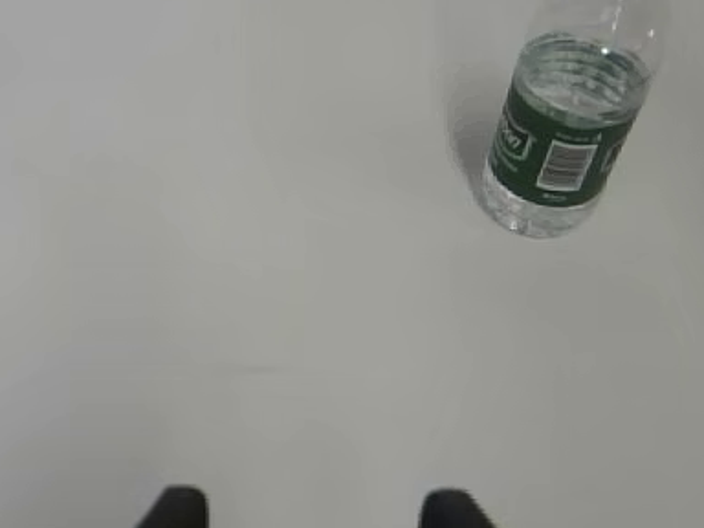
Compute the depth of the spot at pixel 648,259 in camera coordinates.
=> 453 millimeters
Let me know the depth of the spot at pixel 615,233.
=> 464 millimeters
The spot at pixel 653,4 is how far from the camera?
=> 384 millimeters
Depth reading at the spot at pixel 230,10?
=> 565 millimeters
how far away is the spot at pixel 428,43 from the camera in this shot
=> 559 millimeters
Please tell me the depth of the spot at pixel 633,517 as seen from the camera.
=> 360 millimeters
